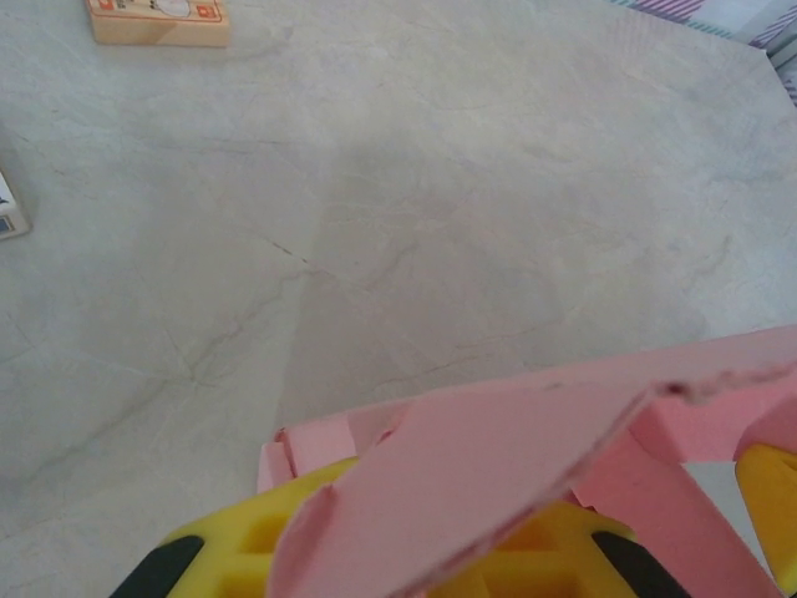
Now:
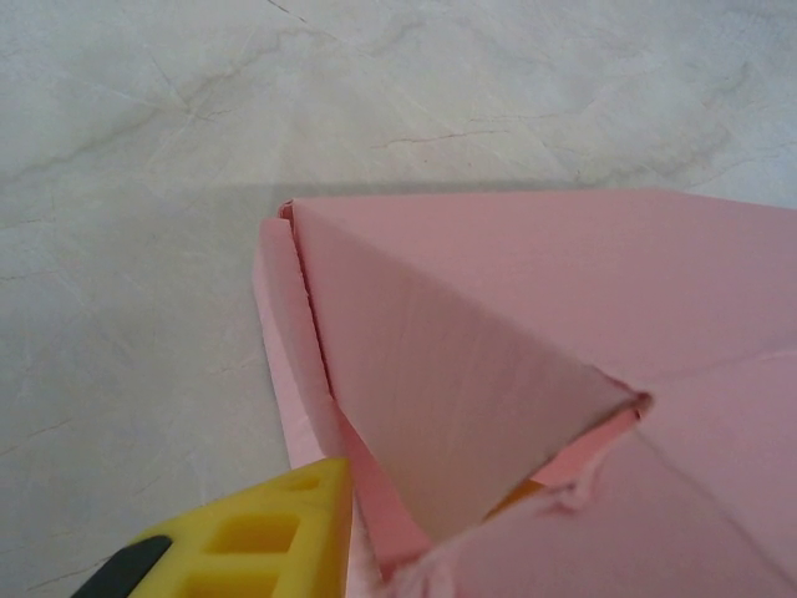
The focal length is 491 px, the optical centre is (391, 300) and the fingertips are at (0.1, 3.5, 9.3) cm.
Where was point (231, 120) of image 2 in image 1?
[230, 382]
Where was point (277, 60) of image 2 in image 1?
[277, 309]
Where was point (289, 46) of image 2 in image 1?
[290, 292]
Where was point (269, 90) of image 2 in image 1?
[268, 344]
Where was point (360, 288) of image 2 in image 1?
out of view
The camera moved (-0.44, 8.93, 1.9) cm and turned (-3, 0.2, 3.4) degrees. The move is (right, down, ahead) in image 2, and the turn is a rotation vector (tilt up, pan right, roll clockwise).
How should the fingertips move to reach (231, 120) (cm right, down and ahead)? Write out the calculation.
In image 1: (230, 382)
Lens distortion: small
Without the rotation = (230, 382) rotated by (3, -0.2, -3.4) degrees = (234, 365)
Disparity in y = 365 − 120 = 245 px
Pixels from centre = 365 − 300 = 65 px
Depth = (focal length × move down − pixels from centre × move ahead) ÷ disparity = (491 × 8.93 − 65 × 1.9) ÷ 245 = (4384.63 − 123.5) ÷ 245 = 4261.13 ÷ 245 = 17.4 cm
Right of the camera = (x − centre x) × depth ÷ focal length = (231 − 391) × 17.4 ÷ 491 = -5.7 cm
Down from the camera = (y − centre y) × depth ÷ focal length = (120 − 300) × 17.4 ÷ 491 = -6.4 cm
Offset = (right, down, depth) − fingertips = (-5.7, -6.4, 17.4) − (0.1, 3.5, 9.3) = (-5.8, -9.9, 8.1) cm
Between the fingers? no
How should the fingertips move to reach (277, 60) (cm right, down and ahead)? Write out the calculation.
In image 1: (277, 309)
Lens distortion: small
Without the rotation = (277, 309) rotated by (3, -0.2, -3.4) degrees = (275, 290)
Disparity in y = 290 − 60 = 230 px
Pixels from centre = 290 − 300 = -10 px
Depth = (focal length × move down − pixels from centre × move ahead) ÷ disparity = (491 × 8.93 − (-10) × 1.9) ÷ 230 = (4384.63 − (-19)) ÷ 230 = 4403.63 ÷ 230 = 19.1 cm
Right of the camera = (x − centre x) × depth ÷ focal length = (277 − 391) × 19.1 ÷ 491 = -4.4 cm
Down from the camera = (y − centre y) × depth ÷ focal length = (60 − 300) × 19.1 ÷ 491 = -9.3 cm
Offset = (right, down, depth) − fingertips = (-4.4, -9.3, 19.1) − (0.1, 3.5, 9.3) = (-4.5, -12.8, 9.8) cm
Between the fingers? no
